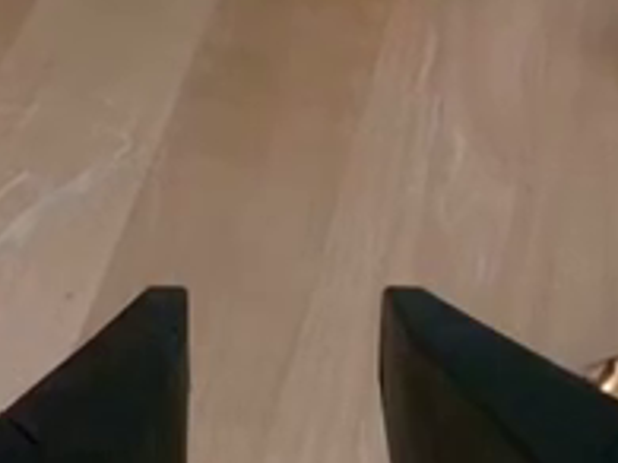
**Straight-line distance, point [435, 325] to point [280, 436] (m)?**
They're about 0.137 m apart.

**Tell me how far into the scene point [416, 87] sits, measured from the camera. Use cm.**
About 29.1 cm from the camera.

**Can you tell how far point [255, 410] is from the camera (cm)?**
The camera is 22.9 cm from point [255, 410].

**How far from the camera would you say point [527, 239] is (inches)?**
About 10.8 in.

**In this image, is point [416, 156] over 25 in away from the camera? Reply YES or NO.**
NO

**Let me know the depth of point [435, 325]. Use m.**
I'd estimate 0.097 m.

